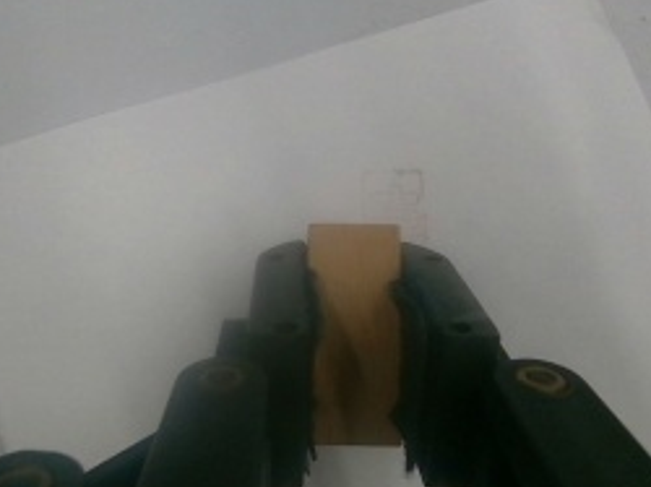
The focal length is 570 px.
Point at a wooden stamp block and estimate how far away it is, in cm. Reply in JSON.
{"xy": [355, 334], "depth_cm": 9.0}
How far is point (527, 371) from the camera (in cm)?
7.3
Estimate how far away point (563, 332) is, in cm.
11.4
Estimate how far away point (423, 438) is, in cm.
7.9
